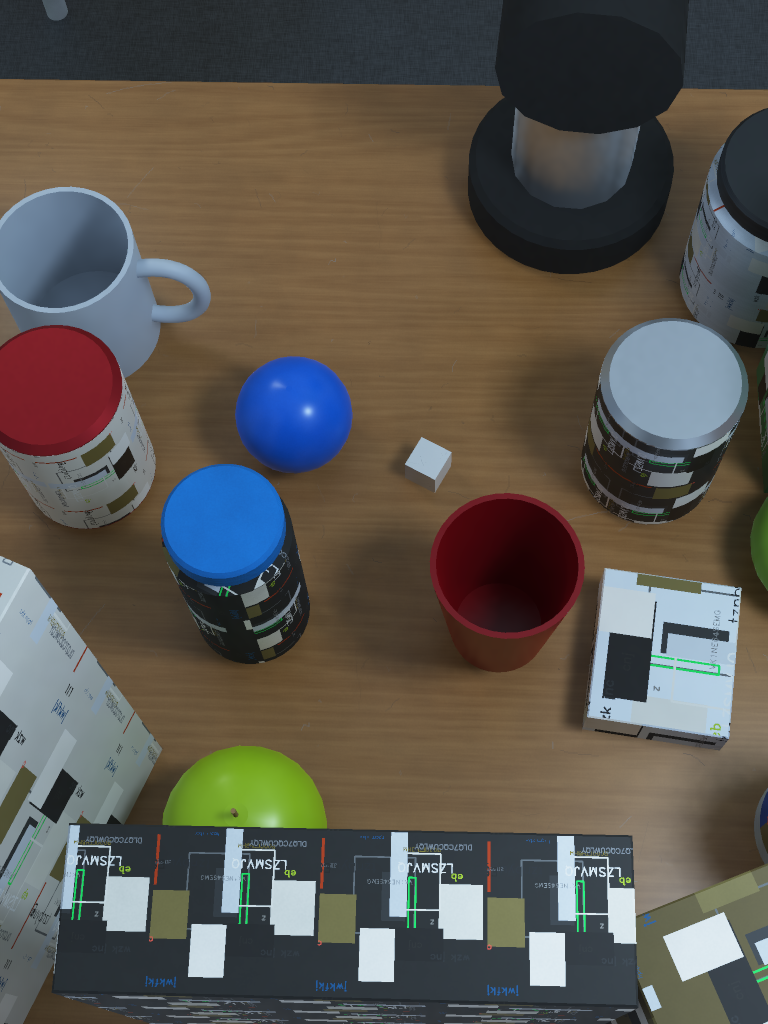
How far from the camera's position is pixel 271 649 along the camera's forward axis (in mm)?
792

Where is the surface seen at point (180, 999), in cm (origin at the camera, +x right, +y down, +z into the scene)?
(-6.8, 16.3, 50.0)

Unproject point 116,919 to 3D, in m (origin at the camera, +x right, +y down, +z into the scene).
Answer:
(-0.088, 0.134, 0.493)

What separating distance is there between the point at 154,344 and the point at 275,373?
11.1 cm

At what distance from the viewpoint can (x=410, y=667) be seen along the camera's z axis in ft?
2.663

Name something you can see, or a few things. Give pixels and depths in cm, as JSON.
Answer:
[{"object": "box", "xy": [663, 659], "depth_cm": 78.1}, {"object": "can", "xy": [662, 419], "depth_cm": 74.1}]

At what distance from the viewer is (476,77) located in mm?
1941

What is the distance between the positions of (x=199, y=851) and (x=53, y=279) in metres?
0.488

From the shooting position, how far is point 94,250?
88.2cm

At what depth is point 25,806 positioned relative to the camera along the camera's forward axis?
2.051 feet

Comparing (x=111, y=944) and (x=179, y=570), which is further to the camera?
(x=179, y=570)

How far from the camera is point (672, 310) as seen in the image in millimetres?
888

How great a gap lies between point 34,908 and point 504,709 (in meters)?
0.263

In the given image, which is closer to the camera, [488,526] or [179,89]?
[488,526]

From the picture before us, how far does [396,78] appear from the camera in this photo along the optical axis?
194.4 cm

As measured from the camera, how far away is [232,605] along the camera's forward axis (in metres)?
0.715

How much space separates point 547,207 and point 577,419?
0.126 meters

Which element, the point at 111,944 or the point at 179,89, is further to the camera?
the point at 179,89
